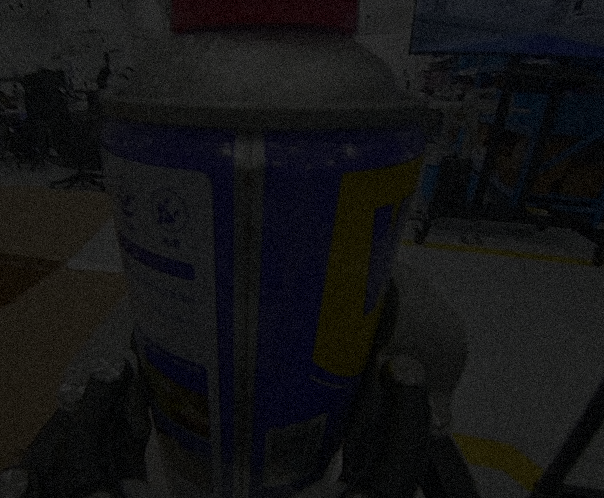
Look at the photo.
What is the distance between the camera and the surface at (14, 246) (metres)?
0.291 m
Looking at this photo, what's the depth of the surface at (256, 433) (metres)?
0.079 m
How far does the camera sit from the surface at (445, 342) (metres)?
0.090 m
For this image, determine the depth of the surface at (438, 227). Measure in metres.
2.576 m
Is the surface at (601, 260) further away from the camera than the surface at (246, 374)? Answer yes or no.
yes
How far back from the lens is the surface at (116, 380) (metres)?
0.077 m
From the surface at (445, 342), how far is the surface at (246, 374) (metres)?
0.050 m
